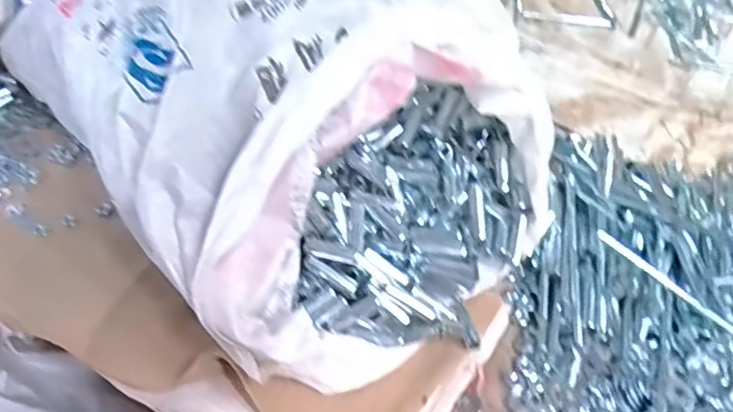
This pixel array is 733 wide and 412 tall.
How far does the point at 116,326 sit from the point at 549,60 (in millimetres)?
633

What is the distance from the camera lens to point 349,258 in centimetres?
45.4

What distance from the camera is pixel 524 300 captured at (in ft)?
1.623

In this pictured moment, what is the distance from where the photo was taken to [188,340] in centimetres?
43.6

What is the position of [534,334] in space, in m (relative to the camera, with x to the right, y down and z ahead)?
(0.133, 0.102, 0.475)

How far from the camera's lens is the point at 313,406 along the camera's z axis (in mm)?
421

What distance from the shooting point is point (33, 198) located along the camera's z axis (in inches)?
21.78

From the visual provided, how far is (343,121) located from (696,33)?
0.676 meters

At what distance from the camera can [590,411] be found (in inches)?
16.79

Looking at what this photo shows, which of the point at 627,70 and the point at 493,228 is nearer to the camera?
the point at 493,228

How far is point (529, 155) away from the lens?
0.483 metres

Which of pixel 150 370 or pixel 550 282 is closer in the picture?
pixel 150 370

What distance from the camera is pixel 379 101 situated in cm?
45.2

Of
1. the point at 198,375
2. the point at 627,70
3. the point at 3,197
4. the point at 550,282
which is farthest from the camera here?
the point at 627,70

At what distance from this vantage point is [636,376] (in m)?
0.438

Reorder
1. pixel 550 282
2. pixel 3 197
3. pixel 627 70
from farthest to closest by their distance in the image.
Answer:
pixel 627 70 > pixel 3 197 > pixel 550 282

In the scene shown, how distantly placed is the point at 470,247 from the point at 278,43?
23.2cm

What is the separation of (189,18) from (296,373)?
1.016 ft

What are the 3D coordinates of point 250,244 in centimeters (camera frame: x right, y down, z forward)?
(-8.1, 2.6, 39.7)

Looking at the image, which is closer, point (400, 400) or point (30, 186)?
point (400, 400)

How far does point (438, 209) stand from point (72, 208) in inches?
13.84

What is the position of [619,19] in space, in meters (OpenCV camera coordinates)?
(0.381, -0.283, 0.888)

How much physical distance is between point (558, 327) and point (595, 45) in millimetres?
515
